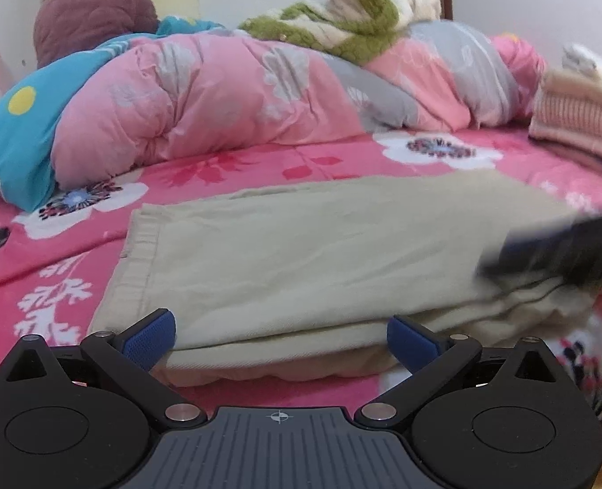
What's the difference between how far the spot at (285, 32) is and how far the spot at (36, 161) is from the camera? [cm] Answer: 16 centimeters
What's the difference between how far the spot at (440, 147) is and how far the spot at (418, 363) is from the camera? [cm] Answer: 45 centimeters
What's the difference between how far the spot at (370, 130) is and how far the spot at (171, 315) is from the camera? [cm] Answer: 48 centimeters
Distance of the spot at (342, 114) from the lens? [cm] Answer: 56 centimeters
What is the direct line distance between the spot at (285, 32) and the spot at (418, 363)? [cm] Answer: 62 centimeters
